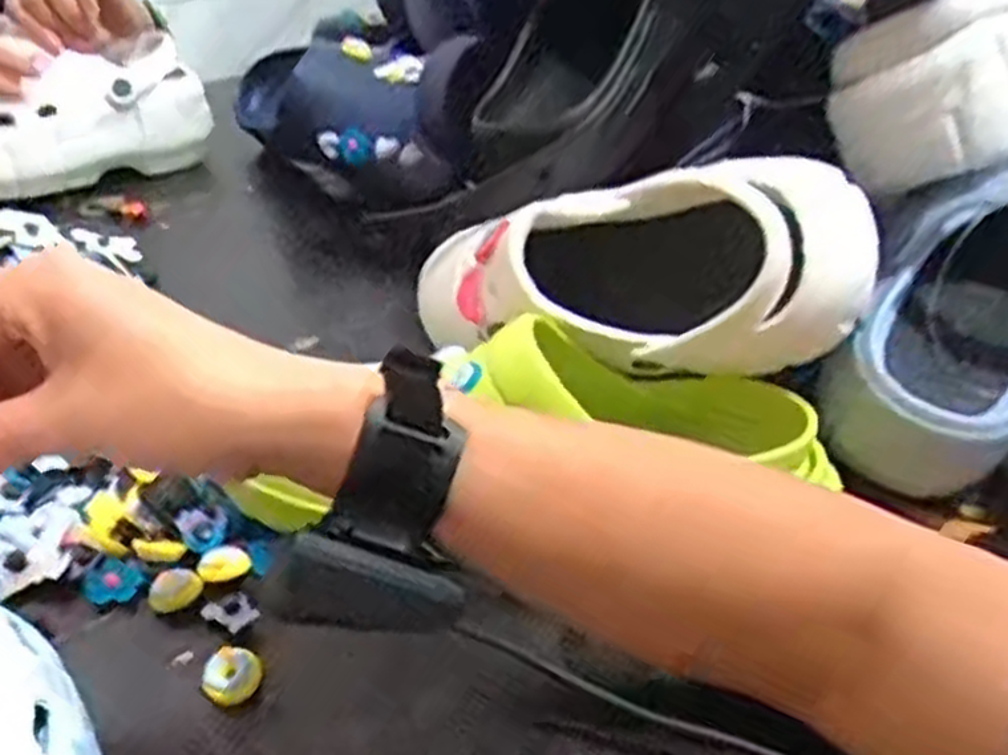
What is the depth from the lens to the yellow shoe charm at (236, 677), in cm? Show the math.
Edge pixels: (230, 645), (230, 709)
True size across the view ≈ 2.6 cm
Size in the image = 709 - 645 = 64 px
Focal length ≈ 970 px
Depth = focal length × true size / size in the image = 970 × 2.6 / 64 = 39.4 cm
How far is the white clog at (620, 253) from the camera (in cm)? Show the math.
Edge pixels: (422, 265), (879, 265)
True size across the view ≈ 22.6 cm
Size in the image = 879 - 422 = 457 px
Depth = focal length × true size / size in the image = 970 × 22.6 / 457 = 48.0 cm
